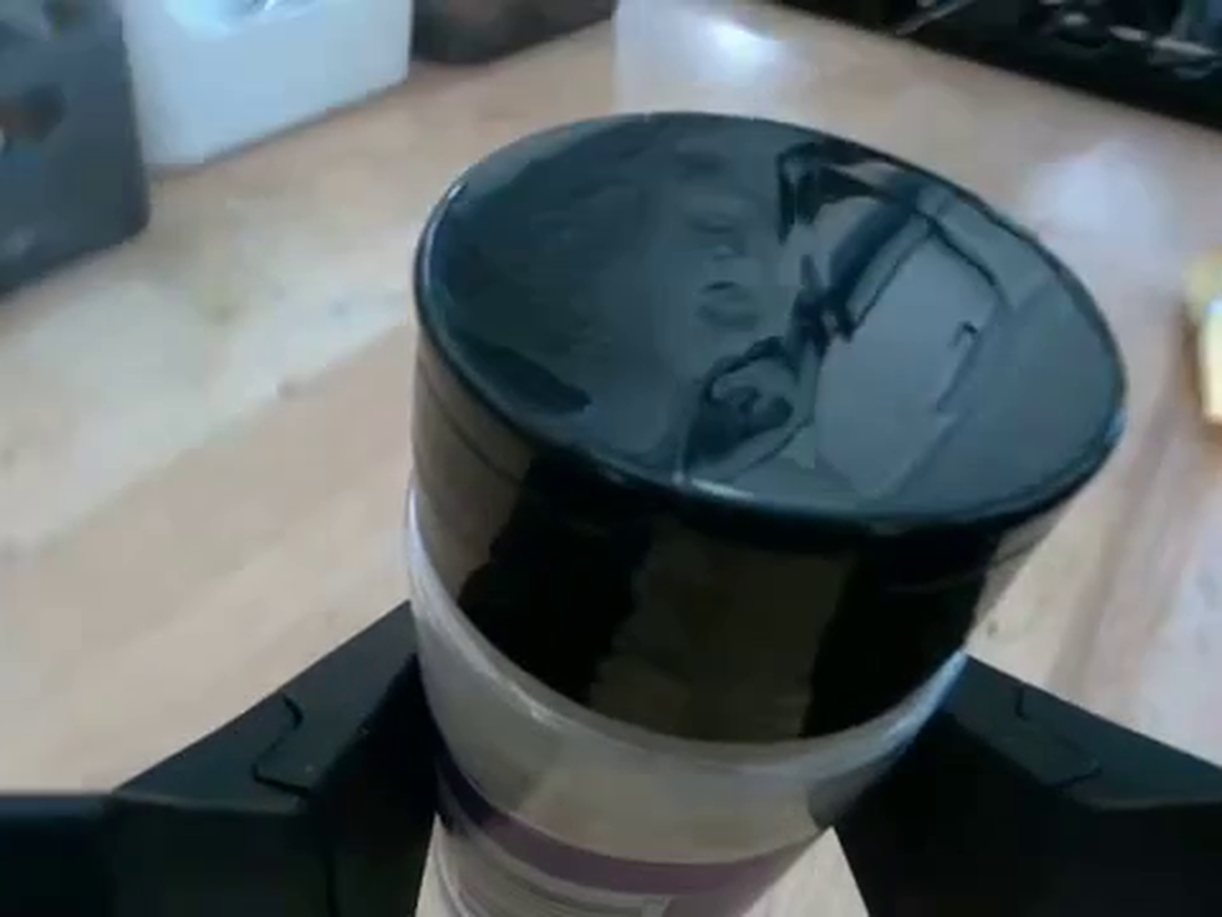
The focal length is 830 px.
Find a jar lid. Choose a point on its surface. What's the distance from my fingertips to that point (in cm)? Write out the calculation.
Where the fingertips would meet: pixel (612, 611), depth ≈ 11.0 cm
Jar lid: pixel (747, 317), depth ≈ 5.8 cm
Ahead = object depth − fingertip depth = 5.8 − 11.0 = -5.2 cm
Right of the fingertips ≈ 0.5 cm
Down from the fingertips ≈ -3.0 cm
Distance = √(ahead² + right² + down²) = √((-5.2)² + 0.5² + (-3.0)²) = 6.0 cm
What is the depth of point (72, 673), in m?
0.202
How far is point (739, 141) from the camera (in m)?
0.073
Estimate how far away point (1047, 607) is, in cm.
23.6
